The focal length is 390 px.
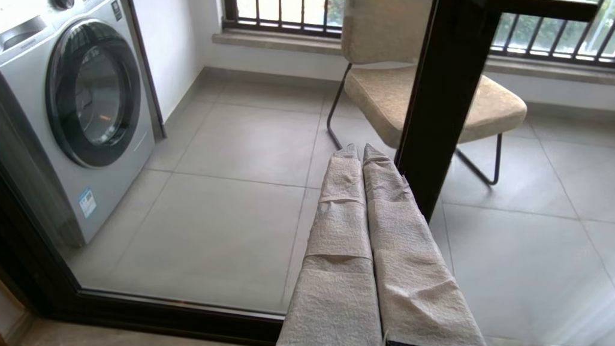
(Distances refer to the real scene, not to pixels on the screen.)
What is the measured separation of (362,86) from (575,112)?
1395mm

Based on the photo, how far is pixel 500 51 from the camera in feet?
6.897

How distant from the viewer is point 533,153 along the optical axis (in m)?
1.884

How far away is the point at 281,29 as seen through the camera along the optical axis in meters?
2.266

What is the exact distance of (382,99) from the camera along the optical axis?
4.937 ft

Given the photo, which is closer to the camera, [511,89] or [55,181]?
[55,181]

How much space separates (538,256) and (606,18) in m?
1.376

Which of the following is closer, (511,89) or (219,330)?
(219,330)

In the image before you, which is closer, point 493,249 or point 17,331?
point 17,331

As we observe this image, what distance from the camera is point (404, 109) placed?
4.756 feet

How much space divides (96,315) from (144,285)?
171 mm

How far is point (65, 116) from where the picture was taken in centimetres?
119.7

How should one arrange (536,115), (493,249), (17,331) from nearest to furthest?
(17,331)
(493,249)
(536,115)

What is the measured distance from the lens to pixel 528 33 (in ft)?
6.692

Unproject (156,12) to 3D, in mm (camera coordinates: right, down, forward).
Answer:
(-645, -691, 1741)

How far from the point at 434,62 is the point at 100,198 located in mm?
1303

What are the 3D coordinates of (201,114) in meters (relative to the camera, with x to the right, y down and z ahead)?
(-0.538, -0.294, 2.063)

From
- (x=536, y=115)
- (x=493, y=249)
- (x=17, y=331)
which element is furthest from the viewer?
(x=536, y=115)

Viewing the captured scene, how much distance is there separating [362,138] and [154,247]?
1053 mm

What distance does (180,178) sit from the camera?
5.671 ft

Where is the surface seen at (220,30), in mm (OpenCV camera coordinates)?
(-474, -778, 2209)

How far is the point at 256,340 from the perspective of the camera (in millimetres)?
1171

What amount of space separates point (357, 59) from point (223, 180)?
78.1cm
